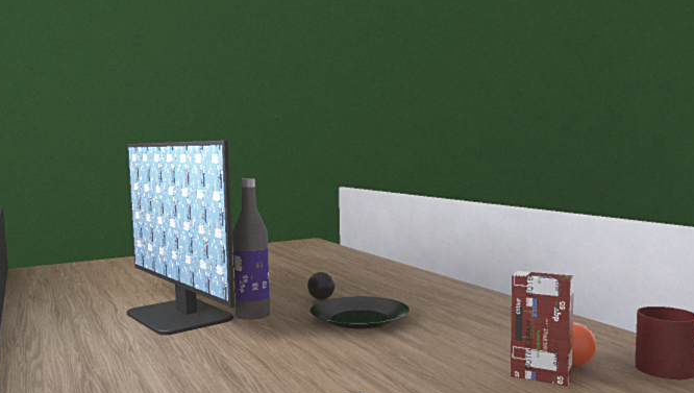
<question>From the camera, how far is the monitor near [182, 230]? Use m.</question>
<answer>1.23</answer>
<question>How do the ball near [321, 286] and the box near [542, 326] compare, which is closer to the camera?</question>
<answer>box</answer>
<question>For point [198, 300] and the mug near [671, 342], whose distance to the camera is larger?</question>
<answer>point [198, 300]</answer>
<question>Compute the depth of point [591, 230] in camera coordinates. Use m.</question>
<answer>1.36</answer>
